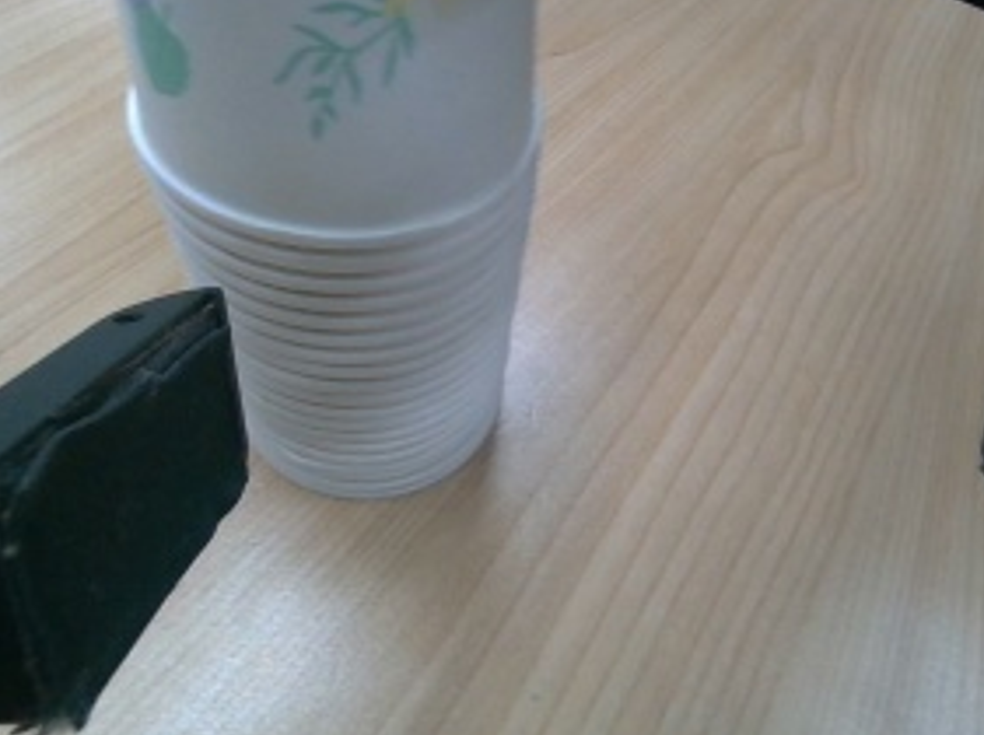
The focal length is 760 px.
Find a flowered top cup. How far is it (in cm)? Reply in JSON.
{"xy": [334, 19], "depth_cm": 9.4}
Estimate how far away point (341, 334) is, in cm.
13.8
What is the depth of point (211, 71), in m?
0.101
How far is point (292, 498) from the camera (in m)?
0.193
